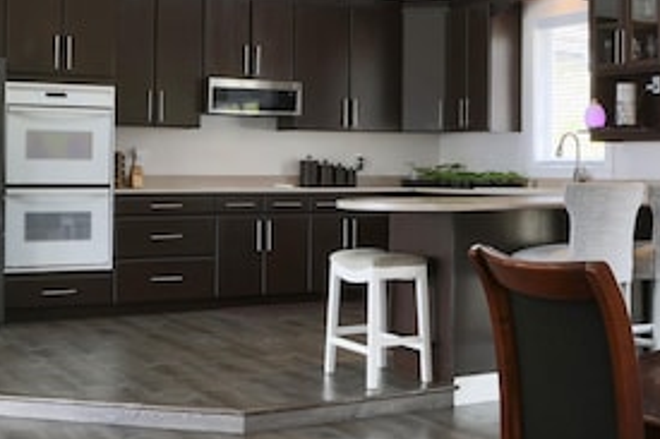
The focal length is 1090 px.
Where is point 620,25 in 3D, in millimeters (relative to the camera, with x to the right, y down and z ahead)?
(1840, -1231, 6703)

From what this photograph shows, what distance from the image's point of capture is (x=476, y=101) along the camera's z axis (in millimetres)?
8321

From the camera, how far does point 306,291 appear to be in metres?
8.23

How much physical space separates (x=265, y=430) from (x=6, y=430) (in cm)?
109

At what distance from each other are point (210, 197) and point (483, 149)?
232 centimetres

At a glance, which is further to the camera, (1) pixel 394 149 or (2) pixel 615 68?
(1) pixel 394 149

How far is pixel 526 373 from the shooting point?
1886 mm

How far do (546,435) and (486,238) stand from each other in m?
3.35

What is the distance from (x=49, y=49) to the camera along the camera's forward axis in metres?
7.34

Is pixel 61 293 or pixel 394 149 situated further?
pixel 394 149

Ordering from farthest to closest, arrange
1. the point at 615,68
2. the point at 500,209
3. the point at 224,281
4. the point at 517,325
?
the point at 224,281, the point at 615,68, the point at 500,209, the point at 517,325

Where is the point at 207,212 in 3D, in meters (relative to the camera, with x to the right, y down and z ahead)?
(-0.85, -0.06, 7.87)

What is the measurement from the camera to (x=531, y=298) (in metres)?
1.81

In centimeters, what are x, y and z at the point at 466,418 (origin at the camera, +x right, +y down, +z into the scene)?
(61, 87, 482)

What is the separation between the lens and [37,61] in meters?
7.32

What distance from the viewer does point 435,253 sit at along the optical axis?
17.1 ft

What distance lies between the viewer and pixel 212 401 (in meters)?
4.83

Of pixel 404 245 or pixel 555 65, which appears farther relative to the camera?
pixel 555 65

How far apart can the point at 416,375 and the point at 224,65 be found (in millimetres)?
3688

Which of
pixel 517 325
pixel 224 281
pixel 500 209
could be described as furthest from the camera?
pixel 224 281

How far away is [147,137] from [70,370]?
9.72 feet

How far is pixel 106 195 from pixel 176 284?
0.81 meters

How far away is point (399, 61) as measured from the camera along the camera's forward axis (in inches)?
347
